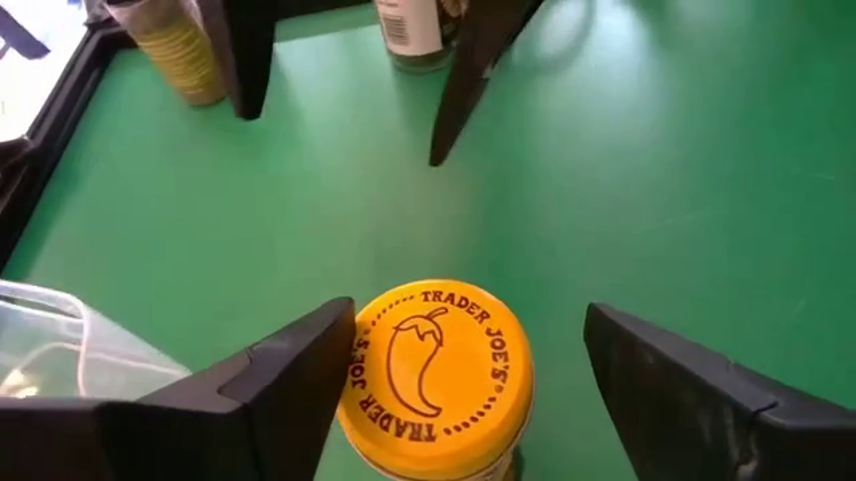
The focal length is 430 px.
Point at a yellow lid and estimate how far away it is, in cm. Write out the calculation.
Position in the image: (438, 388)
Opposite edges: (352, 362), (530, 400)
Size in pixels = sqrt((530 - 352)**2 + (400 - 362)**2) = 182 px
Real size ~ 4.1 cm
Depth = focal length * real size / size in pixels = 430 * 4.1 / 182 = 9.7 cm
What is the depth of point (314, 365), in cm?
8.1
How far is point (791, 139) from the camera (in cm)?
23.5
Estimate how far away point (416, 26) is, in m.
0.29
